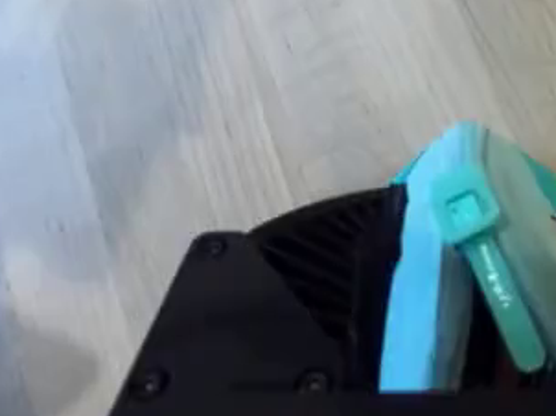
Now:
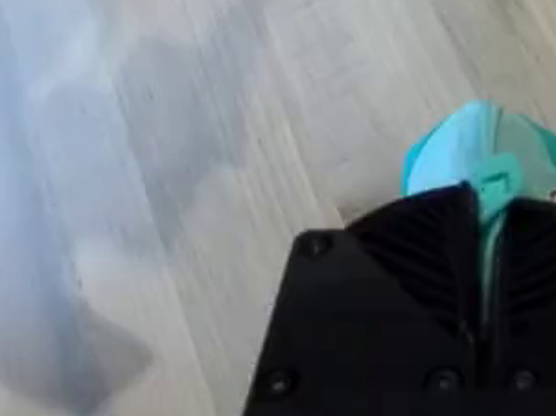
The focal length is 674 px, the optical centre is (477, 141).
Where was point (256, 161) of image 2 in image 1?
[222, 147]
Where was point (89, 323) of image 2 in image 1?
[18, 335]
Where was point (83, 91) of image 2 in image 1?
[23, 56]
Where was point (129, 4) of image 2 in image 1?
out of view
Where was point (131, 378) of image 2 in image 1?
[64, 404]
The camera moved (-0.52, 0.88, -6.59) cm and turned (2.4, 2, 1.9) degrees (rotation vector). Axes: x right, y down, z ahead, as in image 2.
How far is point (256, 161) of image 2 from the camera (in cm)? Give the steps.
Same point in image 1: (222, 147)
Lens distortion: small
Corrected for the turn = (222, 147) rotated by (-2.4, -2, -1.9) degrees = (195, 185)
Disparity in x = 195 - 256 = -61 px
Pixels from centre = 195 - 477 = -282 px
Depth = (focal length · move right - pixels from centre · move ahead) / disparity = (674 · (-0.52) - (-282) · (-6.59)) / (-61) = (-350.48 - 1858.38) / (-61) = -2208.86 / (-61) = 36.2 cm
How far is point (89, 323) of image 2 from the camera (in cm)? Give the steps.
Same point in image 1: (18, 335)
Lens distortion: small
Corrected for the turn = (18, 335) rotated by (-2.4, -2, -1.9) degrees = (-16, 387)
Disparity in x = -16 - 89 = -105 px
Pixels from centre = -16 - 477 = -493 px
Depth = (focal length · move right - pixels from centre · move ahead) / disparity = (674 · (-0.52) - (-493) · (-6.59)) / (-105) = (-350.48 - 3248.87) / (-105) = -3599.35 / (-105) = 34.3 cm
